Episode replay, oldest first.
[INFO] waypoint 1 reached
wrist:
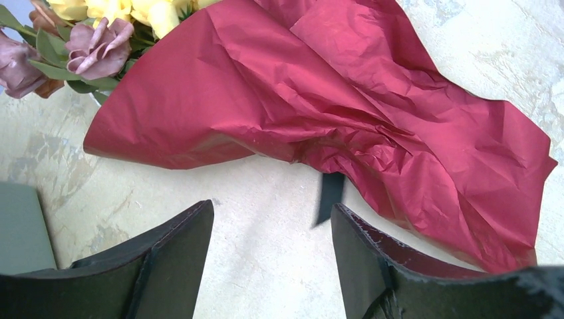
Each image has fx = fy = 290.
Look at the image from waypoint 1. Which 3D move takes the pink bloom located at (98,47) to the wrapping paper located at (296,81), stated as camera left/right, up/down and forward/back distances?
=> 141mm right, then 21mm down, then 12mm forward
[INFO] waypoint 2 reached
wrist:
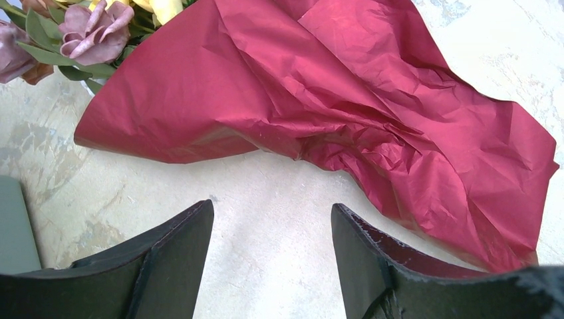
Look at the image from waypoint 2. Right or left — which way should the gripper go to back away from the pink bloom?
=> Right
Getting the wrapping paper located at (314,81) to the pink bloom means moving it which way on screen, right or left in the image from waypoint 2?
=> Left
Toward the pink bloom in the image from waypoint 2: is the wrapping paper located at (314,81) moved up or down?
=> Up
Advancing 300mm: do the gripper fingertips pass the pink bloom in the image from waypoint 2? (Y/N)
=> Y
